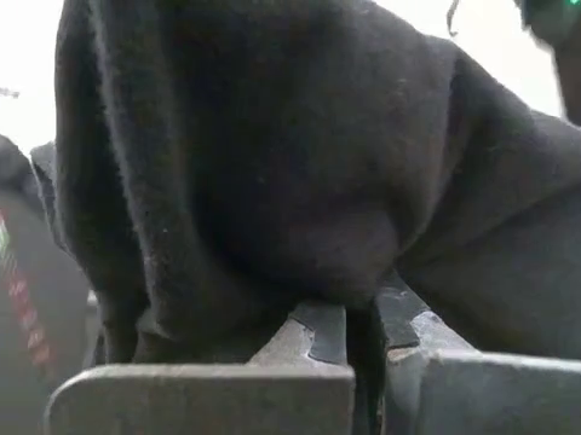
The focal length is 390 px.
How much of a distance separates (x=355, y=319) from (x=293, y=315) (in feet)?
0.045

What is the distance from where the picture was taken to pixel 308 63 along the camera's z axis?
8.3 centimetres

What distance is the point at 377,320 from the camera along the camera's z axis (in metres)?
0.074

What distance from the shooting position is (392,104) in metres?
0.089

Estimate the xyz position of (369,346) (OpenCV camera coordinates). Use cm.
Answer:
(1.5, 2.4, 7.3)

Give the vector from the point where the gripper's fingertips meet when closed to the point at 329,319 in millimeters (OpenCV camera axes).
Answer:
(-4, 1, -33)

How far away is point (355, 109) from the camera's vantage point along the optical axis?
0.087 metres

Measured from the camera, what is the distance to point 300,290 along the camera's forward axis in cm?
9.2

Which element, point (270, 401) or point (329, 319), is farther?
point (329, 319)

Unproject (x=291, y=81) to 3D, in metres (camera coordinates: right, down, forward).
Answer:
(0.000, -0.029, 0.084)

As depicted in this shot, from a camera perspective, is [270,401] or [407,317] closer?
[270,401]

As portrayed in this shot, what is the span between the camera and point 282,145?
8.6 cm

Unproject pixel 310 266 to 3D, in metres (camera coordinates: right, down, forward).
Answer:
(0.005, 0.011, 0.088)

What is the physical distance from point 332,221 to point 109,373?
0.063 meters

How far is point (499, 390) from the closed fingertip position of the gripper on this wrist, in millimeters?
76

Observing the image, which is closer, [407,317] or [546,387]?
[546,387]

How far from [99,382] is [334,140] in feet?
0.217

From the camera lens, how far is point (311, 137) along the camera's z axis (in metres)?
0.086

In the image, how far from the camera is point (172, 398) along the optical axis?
3.5 centimetres

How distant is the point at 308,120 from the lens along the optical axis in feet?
0.279

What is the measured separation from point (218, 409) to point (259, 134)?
63 millimetres

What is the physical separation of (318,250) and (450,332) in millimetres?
33

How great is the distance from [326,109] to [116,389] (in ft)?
0.222
